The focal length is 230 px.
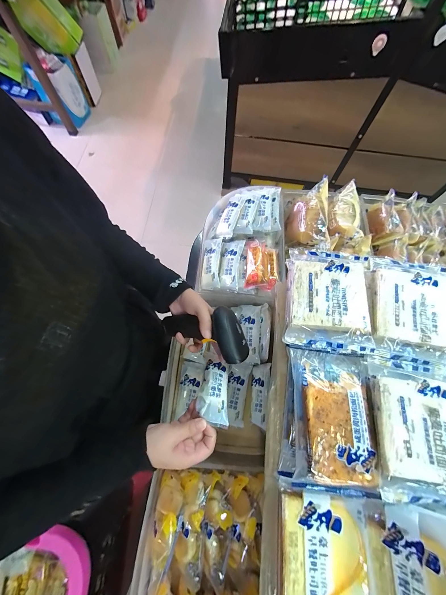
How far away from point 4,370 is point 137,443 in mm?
201

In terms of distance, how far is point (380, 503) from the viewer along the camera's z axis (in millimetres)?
249

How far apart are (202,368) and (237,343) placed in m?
0.164

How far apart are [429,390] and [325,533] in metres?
0.197

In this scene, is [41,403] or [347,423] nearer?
[41,403]

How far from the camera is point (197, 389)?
1.486 feet

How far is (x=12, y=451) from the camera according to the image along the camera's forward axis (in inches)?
8.04

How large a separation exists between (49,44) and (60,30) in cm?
13.4

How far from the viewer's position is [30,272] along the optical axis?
18.9cm

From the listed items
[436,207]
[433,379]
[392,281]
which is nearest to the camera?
[433,379]

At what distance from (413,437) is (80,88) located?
278.7 centimetres

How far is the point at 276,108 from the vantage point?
1.160 meters

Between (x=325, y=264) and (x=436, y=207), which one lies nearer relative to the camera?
(x=325, y=264)

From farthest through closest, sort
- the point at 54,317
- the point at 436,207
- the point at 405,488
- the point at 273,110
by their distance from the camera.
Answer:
the point at 273,110 > the point at 436,207 > the point at 405,488 > the point at 54,317

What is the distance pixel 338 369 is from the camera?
0.990 feet

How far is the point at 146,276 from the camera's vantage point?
1.185ft

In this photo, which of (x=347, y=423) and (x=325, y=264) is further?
(x=325, y=264)

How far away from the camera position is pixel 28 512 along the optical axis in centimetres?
25.3

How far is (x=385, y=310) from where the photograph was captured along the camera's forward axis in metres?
0.303

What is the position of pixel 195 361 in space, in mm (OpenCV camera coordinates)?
(-57, 132, 476)

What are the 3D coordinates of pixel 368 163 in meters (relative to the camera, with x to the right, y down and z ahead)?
(0.848, -0.781, 1.334)

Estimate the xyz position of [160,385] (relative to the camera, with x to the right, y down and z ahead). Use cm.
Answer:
(-10.7, 15.1, 39.2)

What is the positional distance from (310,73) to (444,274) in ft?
3.925
